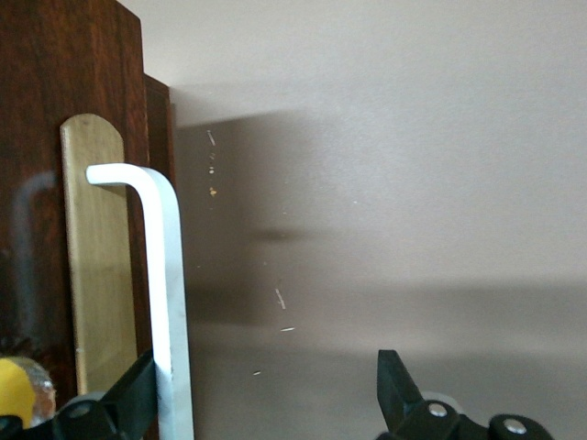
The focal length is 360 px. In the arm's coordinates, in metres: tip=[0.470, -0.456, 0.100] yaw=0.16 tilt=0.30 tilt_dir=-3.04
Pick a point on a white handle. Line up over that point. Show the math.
White handle: pixel (156, 192)
Where the gripper would land: (326, 295)
Gap right in the image ≈ -0.032 m
Gap up in the image ≈ 0.076 m
Image right, in the arm's axes = (cos(yaw), sin(yaw)) = (cos(0.16), sin(0.16)) = (0.987, 0.159)
Image up, in the arm's axes = (-sin(yaw), cos(yaw)) = (-0.159, 0.987)
Move = gap right × image right + gap up × image up = -0.032 × (0.987, 0.159) + 0.076 × (-0.159, 0.987) = (-0.044, 0.070) m
Target = tip + move = (0.470, -0.456) + (-0.044, 0.070) = (0.426, -0.386) m
Distance to move = √((-0.044)² + 0.070²) = 0.083 m
Already lined up (within 0.02 m)? 0.083 ≥ 0.02, so no
